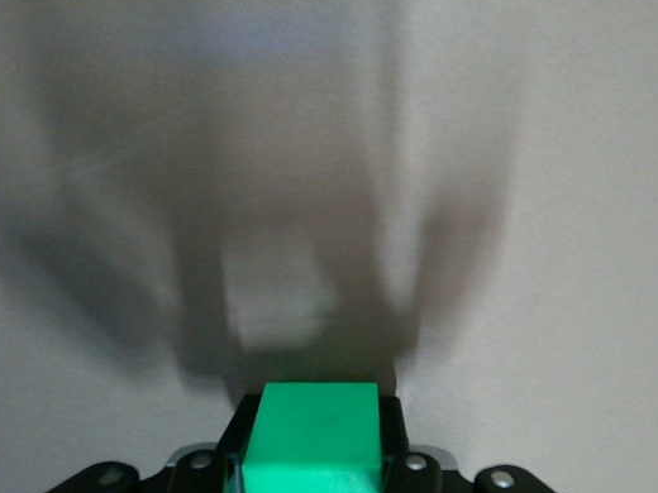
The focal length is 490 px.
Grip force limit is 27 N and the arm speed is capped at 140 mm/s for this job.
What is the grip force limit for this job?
The grip force limit is 27 N.
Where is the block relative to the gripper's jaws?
Between the two black jaws
Identify the one closer to the camera: the green cube at pixel (318, 426) or point (335, 360).
green cube at pixel (318, 426)
What's the distance from my viewpoint to point (533, 408), in centimeters? Leave out the unit.
16
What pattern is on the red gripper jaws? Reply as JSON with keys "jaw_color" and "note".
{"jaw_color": "black", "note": "The jaws are black, not red, and have no visible pattern apart from their metal fasteners."}
Tell me the distance from the camera to point (266, 226). Report lengths in centimeters. Leave out the unit.
14
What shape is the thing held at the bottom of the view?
A rectangular block
